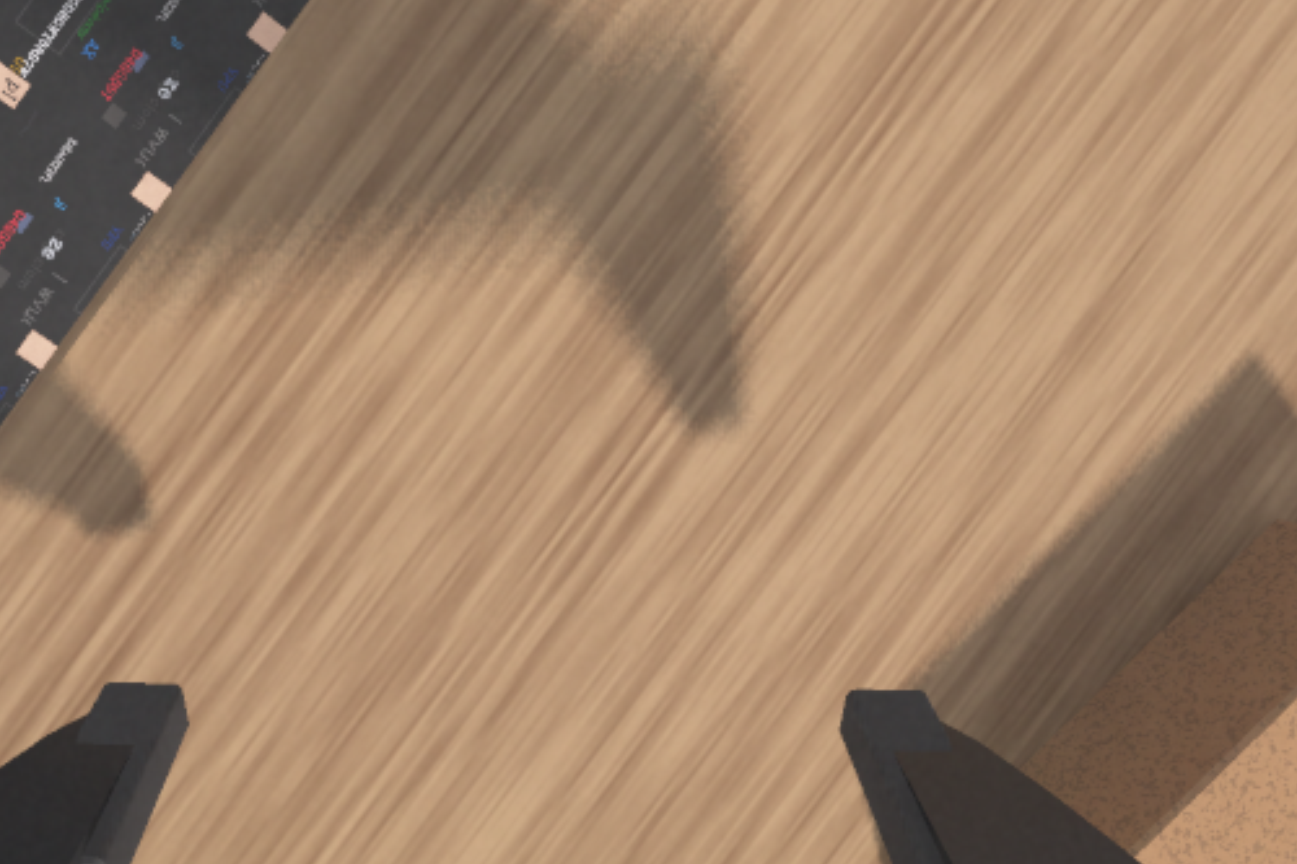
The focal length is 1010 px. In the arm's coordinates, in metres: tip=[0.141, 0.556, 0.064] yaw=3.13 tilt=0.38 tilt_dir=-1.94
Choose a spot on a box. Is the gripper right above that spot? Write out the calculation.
Box: pixel (1230, 758)
Where the gripper would land: (488, 640)
Error right in the image: about 0.104 m
Error up in the image: about -0.013 m
Image right, in the arm's axes = (cos(yaw), sin(yaw)) = (cos(3.13), sin(3.13)) = (-1.000, 0.012)
Image up, in the arm's axes = (-sin(yaw), cos(yaw)) = (-0.012, -1.000)
Move = error right * image right + error up * image up = 0.104 * (-1.000, 0.012) + (-0.013) * (-0.012, -1.000) = (-0.104, 0.014) m
New position = tip + move = (0.141, 0.556) + (-0.104, 0.014) = (0.037, 0.570) m
Distance to move = sqrt((-0.104)^2 + 0.014^2) = 0.105 m
Lined up (within 0.02 m)? 0.105 >= 0.02, so no
